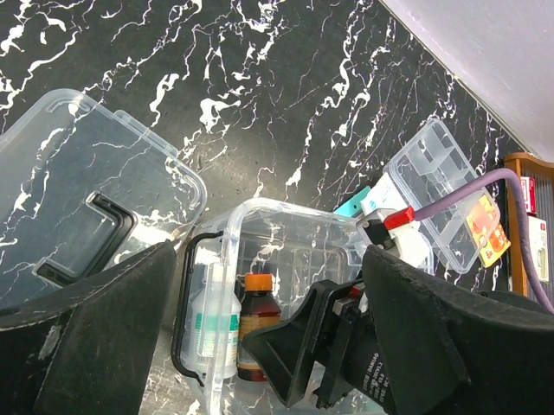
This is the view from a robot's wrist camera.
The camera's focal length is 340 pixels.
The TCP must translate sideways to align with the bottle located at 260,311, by 0.008 m to the left.
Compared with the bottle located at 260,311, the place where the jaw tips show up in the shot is higher.
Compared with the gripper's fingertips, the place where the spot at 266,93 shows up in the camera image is higher.
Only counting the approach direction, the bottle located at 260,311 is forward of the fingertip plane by 0.054 m.
